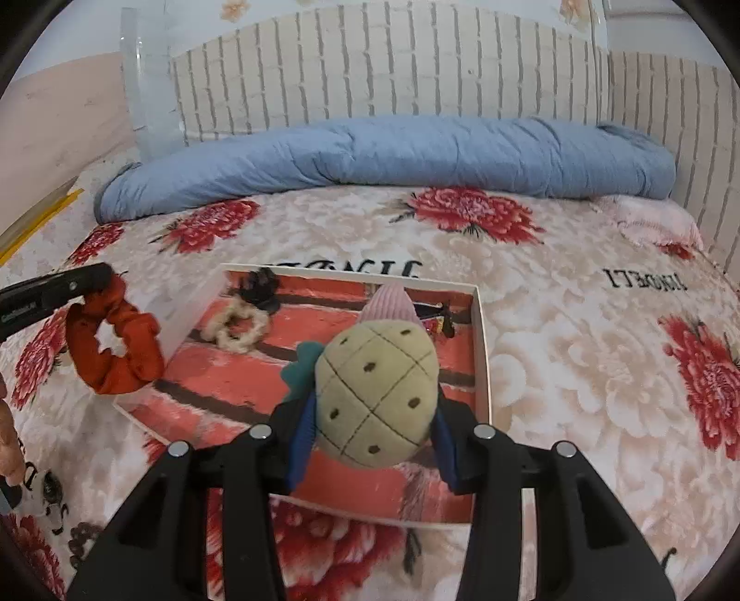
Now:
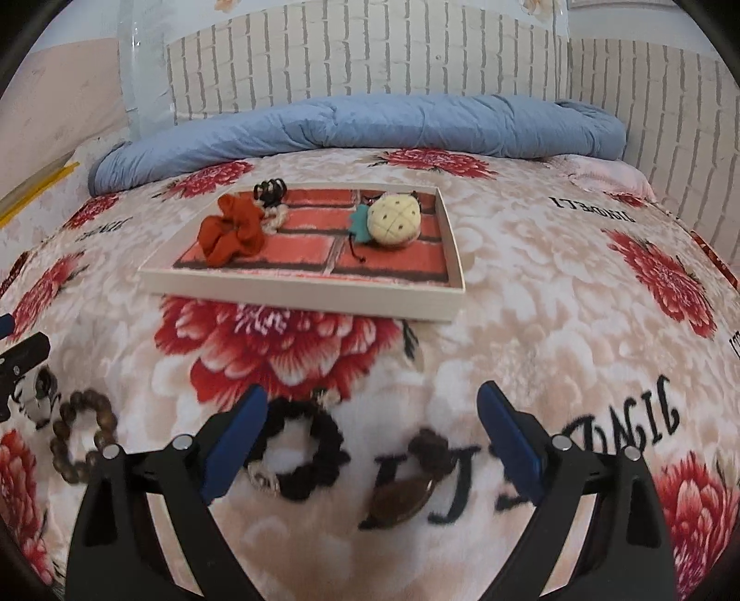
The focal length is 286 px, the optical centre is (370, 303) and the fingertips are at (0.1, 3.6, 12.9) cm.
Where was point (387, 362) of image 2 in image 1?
[382, 577]
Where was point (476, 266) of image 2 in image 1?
[512, 433]
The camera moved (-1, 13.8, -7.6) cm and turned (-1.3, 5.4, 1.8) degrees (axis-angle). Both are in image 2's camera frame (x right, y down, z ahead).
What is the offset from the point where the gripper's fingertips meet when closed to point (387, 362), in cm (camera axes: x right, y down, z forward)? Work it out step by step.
In image 1: (382, 577)
Lens distortion: too large to triangulate
Estimated depth: about 20.5 cm
Right of the camera = (x - centre x) * depth / focal length = (387 - 370) * 20.5 / 286 = 1.2 cm
Down from the camera = (y - centre y) * depth / focal length = (362 - 303) * 20.5 / 286 = 4.2 cm
Offset = (right, down, depth) - fingertips = (1.2, 4.2, 20.5) - (0.1, 3.6, 12.9) = (1.1, 0.6, 7.6) cm
Between the fingers? no
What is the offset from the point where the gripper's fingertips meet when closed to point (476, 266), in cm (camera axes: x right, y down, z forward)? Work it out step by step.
In image 1: (512, 433)
Lens distortion: too large to triangulate
Estimated depth: about 28.4 cm
Right of the camera: about 11.1 cm
Down from the camera: about -3.8 cm
Offset = (right, down, depth) - fingertips = (11.1, -3.8, 28.4) - (0.1, 3.6, 12.9) = (11.0, -7.4, 15.5) cm
Between the fingers? no
